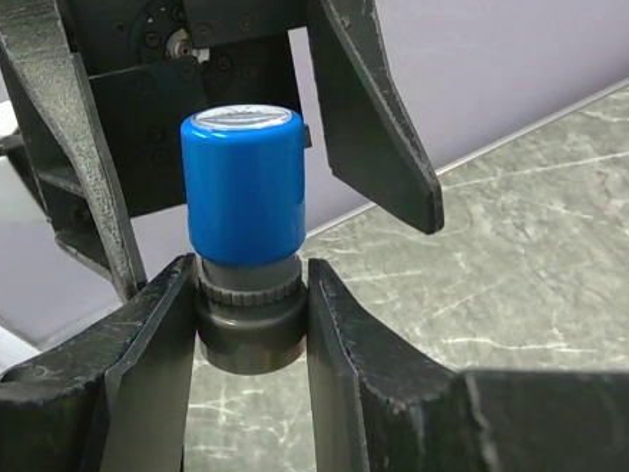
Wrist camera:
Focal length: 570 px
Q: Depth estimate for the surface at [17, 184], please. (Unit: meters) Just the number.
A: 0.288
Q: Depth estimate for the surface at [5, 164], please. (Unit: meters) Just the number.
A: 0.280
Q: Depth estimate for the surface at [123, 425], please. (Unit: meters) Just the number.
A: 0.079
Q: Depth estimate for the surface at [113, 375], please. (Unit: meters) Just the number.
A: 0.075
